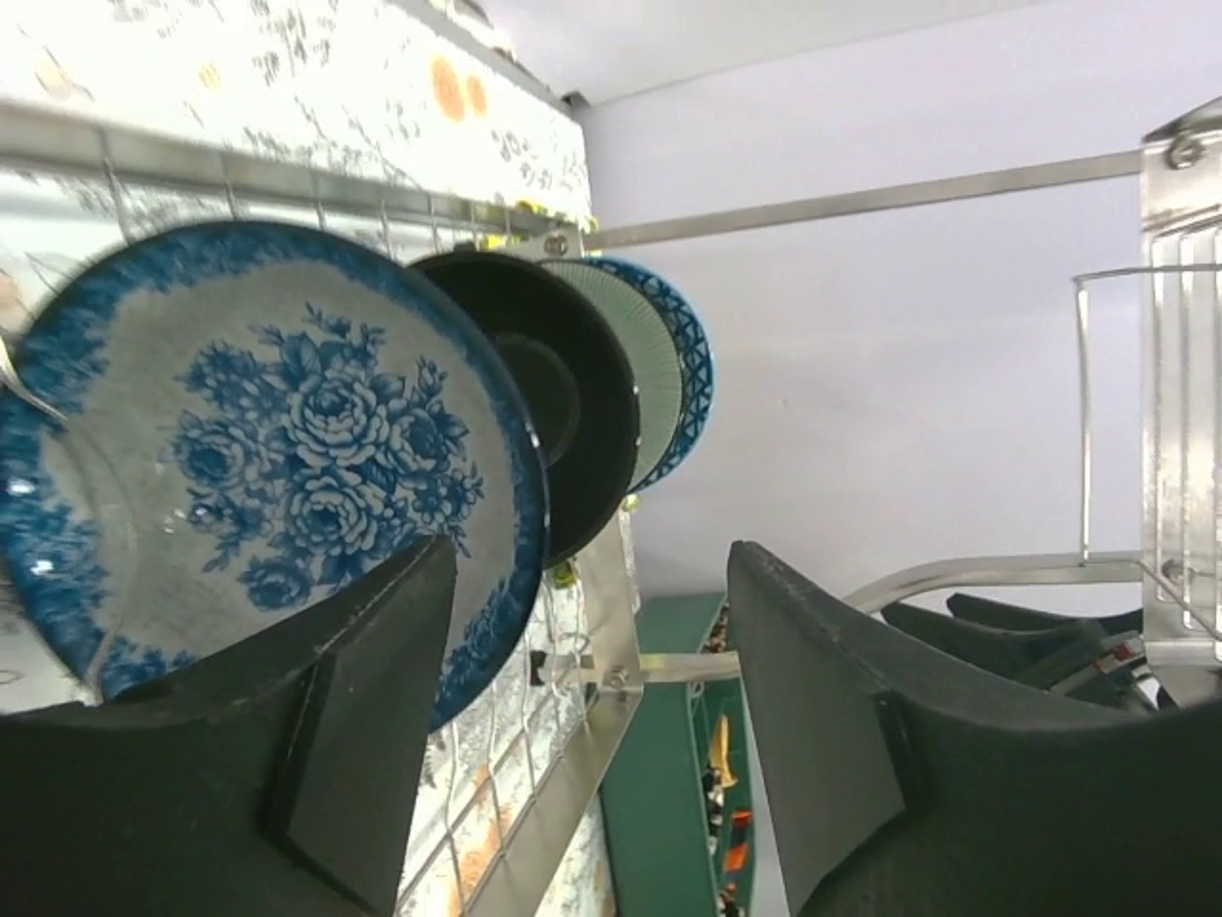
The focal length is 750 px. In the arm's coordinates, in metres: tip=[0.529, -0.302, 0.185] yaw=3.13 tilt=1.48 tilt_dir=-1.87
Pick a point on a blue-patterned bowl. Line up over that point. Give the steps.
Blue-patterned bowl: pixel (298, 411)
Spot straight below the gripper: (190, 590)
Gap right in the picture ~ -0.005 m (measured parallel to the ground, though from here the point appears right of the landing spot)
Gap up in the picture ~ 0.041 m
Picture right, in the arm's axes = (cos(yaw), sin(yaw)) = (cos(3.13), sin(3.13)) = (-1.000, 0.012)
Picture up, in the arm's axes = (-sin(yaw), cos(yaw)) = (-0.012, -1.000)
Move = gap right * picture right + gap up * picture up = -0.005 * (-1.000, 0.012) + 0.041 * (-0.012, -1.000) = (0.005, -0.041) m
New position = tip + move = (0.529, -0.302) + (0.005, -0.041) = (0.534, -0.343) m
Length of the move = sqrt(0.005**2 + (-0.041)**2) = 0.041 m
Already lined up (within 0.02 m)? 0.041 >= 0.02, so no
